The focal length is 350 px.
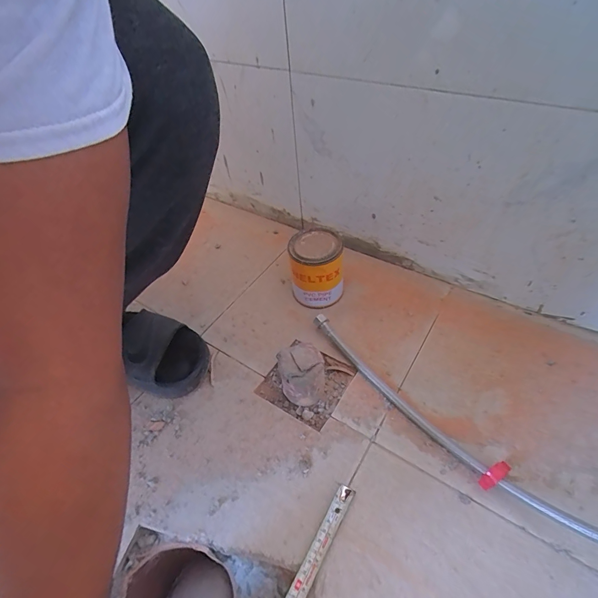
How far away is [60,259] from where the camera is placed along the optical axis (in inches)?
6.58

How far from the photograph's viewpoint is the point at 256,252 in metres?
0.693

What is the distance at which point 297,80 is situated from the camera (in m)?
0.529

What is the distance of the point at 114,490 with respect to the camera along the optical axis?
0.229 m

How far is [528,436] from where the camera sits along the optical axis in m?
0.415

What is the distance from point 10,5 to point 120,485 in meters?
0.256

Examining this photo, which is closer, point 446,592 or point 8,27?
point 8,27

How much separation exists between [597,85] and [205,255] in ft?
1.982

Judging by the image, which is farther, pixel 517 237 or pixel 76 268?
pixel 517 237

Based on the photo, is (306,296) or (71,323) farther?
(306,296)

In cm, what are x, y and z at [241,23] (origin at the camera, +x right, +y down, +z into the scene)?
(-8.7, -41.1, 52.5)

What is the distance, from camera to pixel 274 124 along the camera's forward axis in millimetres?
597

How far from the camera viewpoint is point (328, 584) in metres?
0.338

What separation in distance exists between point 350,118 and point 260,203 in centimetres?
29.1

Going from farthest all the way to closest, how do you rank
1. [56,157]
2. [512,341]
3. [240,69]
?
[240,69]
[512,341]
[56,157]

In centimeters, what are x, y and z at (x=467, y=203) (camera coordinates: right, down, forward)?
(22.8, -13.0, 47.5)

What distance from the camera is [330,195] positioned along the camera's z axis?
0.622 meters

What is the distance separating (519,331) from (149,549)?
1.808ft

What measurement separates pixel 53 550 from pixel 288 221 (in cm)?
62.2

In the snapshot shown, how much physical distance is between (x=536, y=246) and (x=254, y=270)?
1.454 feet

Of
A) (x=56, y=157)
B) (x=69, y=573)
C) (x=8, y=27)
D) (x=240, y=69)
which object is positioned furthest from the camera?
(x=240, y=69)

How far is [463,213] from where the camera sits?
1.597 feet

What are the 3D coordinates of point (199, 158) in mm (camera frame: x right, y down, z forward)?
(-79, -112, 280)
